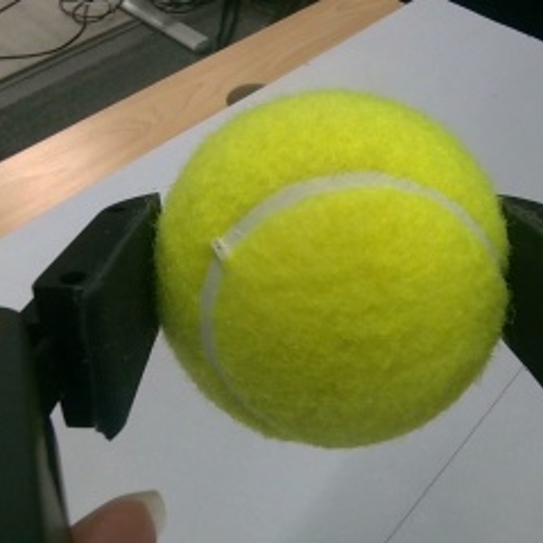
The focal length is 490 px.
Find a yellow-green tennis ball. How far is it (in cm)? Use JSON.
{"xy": [333, 265], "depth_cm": 7.9}
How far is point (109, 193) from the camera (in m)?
0.357
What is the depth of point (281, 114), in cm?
9.0
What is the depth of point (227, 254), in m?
0.082
